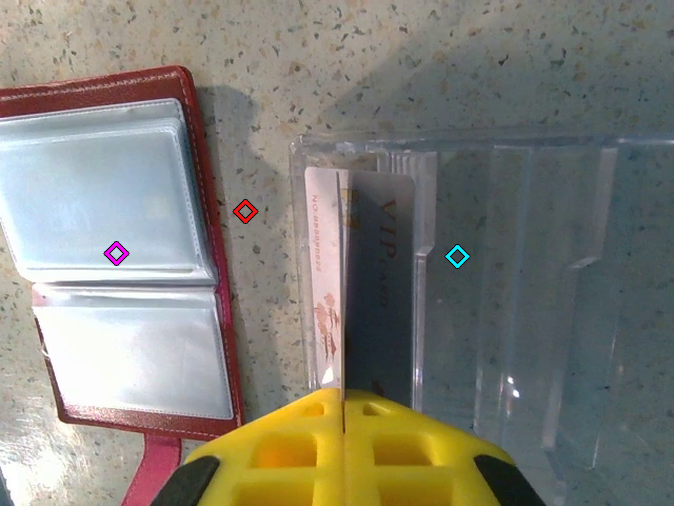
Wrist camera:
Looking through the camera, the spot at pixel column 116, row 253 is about 16.5 centimetres away.
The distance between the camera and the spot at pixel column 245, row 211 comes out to 16.0 centimetres.
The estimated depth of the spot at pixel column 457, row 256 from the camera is 14.4 centimetres.
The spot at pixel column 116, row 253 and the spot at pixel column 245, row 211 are 5.6 centimetres apart.
